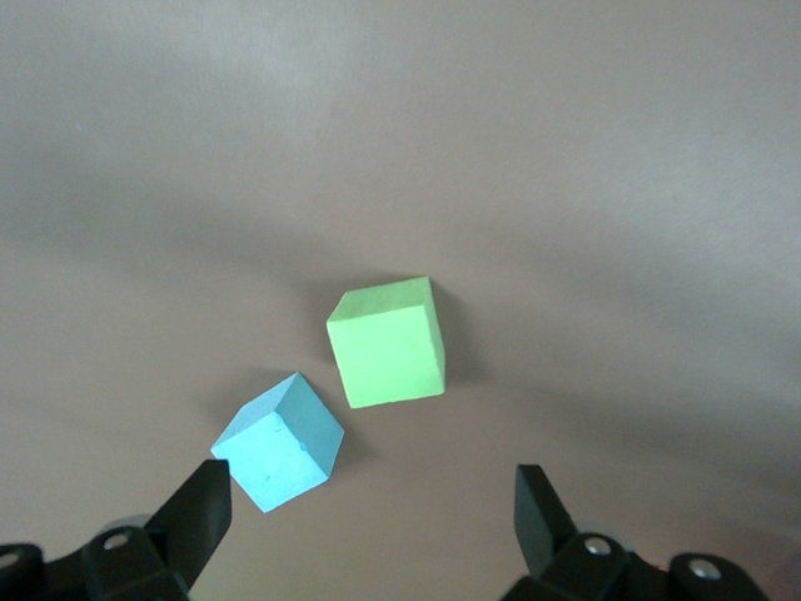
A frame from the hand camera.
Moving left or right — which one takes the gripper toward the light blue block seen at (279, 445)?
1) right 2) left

2)

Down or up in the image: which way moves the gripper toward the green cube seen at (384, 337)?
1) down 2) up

2)

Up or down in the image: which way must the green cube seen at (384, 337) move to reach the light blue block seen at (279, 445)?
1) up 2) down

2)

